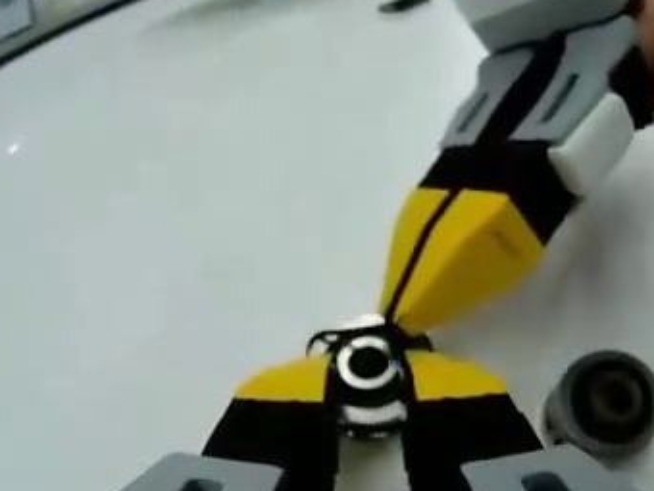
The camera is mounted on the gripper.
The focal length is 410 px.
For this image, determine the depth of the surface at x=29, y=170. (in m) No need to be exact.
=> 0.29 metres
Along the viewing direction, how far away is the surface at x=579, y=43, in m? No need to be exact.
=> 0.11 metres
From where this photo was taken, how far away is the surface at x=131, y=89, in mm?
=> 387 millimetres
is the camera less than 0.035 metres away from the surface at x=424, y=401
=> No
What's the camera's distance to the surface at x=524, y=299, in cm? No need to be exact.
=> 16 centimetres
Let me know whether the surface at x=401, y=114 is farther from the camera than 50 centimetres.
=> No
